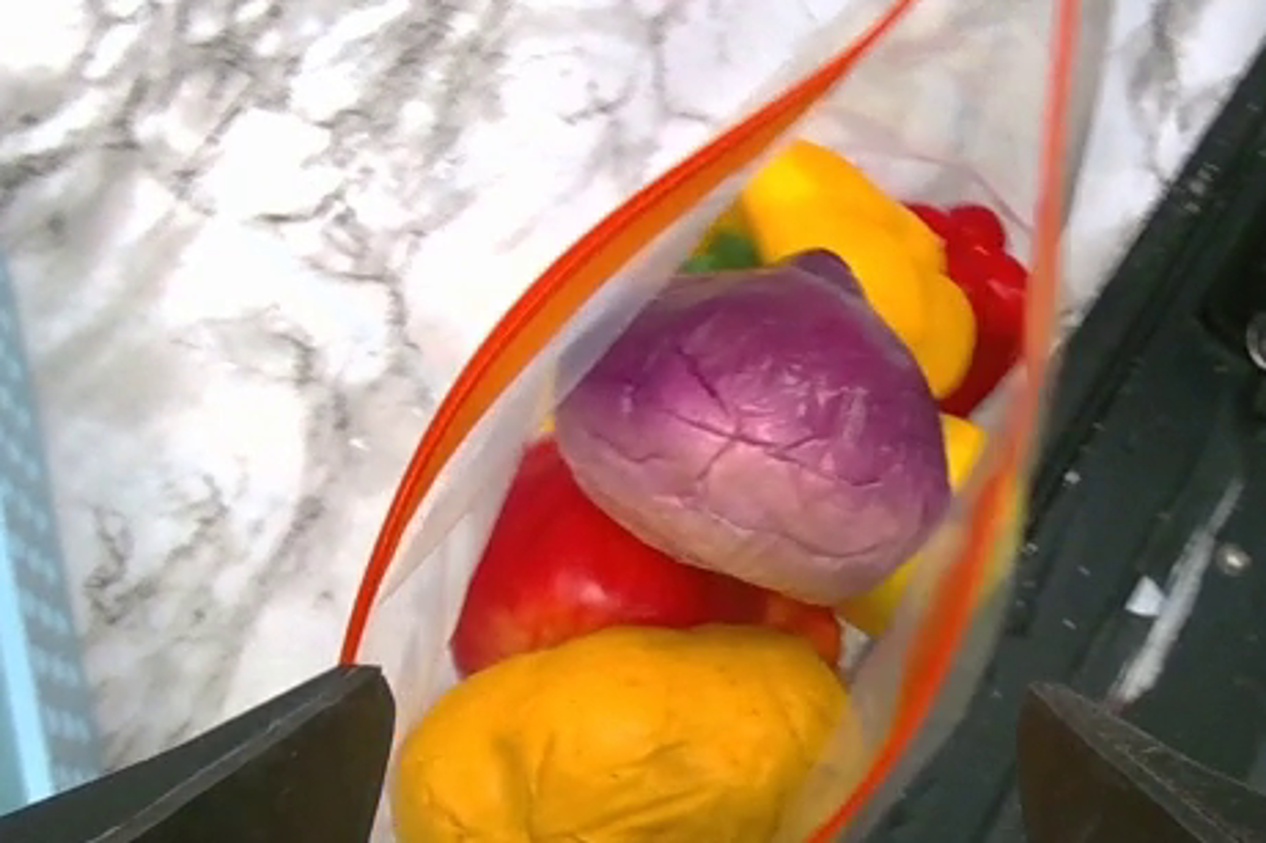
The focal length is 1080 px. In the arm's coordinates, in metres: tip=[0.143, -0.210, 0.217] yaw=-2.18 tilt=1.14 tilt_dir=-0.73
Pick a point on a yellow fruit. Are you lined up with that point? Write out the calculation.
Yellow fruit: pixel (605, 781)
Where the gripper would land if lowered straight down: (650, 734)
Error right in the image ≈ -0.007 m
Error up in the image ≈ -0.007 m
Image right, in the arm's axes = (cos(yaw), sin(yaw)) = (cos(-2.18), sin(-2.18)) = (-0.572, -0.820)
Image up, in the arm's axes = (-sin(yaw), cos(yaw)) = (0.820, -0.572)
Move = error right × image right + error up × image up = -0.007 × (-0.572, -0.820) + (-0.007) × (0.820, -0.572) = (-0.002, 0.010) m
New position = tip + move = (0.143, -0.210) + (-0.002, 0.010) = (0.141, -0.200) m
Length of the move = √((-0.002)² + 0.010²) = 0.010 m
Lined up (within 0.02 m)? 0.010 < 0.02, so yes
